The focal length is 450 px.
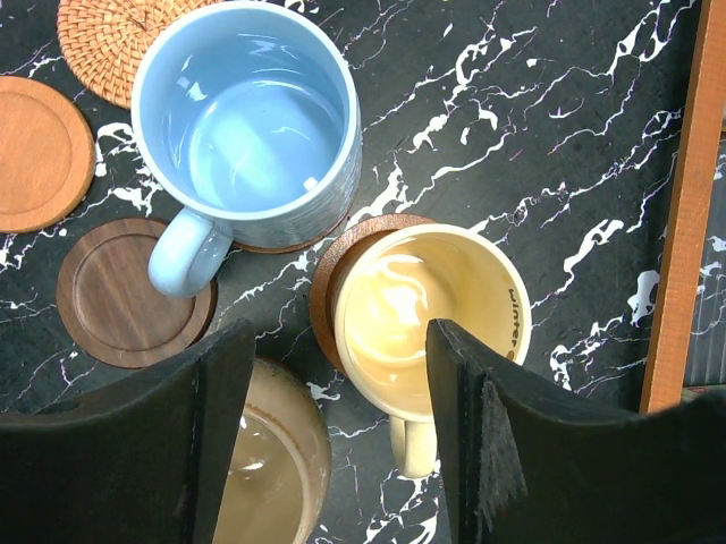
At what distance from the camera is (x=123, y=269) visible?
10.25 inches

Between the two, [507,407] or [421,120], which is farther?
[421,120]

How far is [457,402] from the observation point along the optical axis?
10.7 cm

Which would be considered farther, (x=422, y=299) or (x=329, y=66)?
(x=422, y=299)

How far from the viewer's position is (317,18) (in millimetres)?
277

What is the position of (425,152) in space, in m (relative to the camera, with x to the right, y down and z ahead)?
(0.040, -0.079, 0.285)

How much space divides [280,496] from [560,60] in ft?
1.02

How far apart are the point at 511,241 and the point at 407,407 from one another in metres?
0.15

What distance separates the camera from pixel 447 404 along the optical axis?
0.12 m

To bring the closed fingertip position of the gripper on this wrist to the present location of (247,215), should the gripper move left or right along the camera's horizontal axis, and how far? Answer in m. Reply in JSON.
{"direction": "left", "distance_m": 0.038}

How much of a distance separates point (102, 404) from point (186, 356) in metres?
0.03

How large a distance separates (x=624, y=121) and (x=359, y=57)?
18.3 centimetres

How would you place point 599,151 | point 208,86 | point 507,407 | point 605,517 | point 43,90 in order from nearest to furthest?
point 605,517
point 507,407
point 208,86
point 43,90
point 599,151

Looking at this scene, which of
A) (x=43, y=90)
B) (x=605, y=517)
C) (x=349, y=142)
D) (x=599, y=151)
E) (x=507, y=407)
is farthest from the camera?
(x=599, y=151)

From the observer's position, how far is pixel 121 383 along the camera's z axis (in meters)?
0.09

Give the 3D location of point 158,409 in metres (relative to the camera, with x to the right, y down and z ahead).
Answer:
(-0.035, 0.023, 0.076)

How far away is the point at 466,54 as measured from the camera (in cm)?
28.7

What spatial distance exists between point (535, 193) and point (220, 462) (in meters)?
0.26

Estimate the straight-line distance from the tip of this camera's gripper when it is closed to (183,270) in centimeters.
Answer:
8.2

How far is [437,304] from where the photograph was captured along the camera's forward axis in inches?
10.55

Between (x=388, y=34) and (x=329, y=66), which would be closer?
(x=329, y=66)

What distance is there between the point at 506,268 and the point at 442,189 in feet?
0.39

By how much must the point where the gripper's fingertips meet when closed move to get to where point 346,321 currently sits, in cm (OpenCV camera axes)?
(0.1, 0.1, 2.7)

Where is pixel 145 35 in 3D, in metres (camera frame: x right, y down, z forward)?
(-0.129, -0.142, 0.261)

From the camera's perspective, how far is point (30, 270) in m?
0.26

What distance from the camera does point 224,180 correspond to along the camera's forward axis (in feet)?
0.83

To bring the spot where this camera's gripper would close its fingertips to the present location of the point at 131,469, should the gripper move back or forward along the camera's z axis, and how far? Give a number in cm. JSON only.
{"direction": "back", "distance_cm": 8.3}
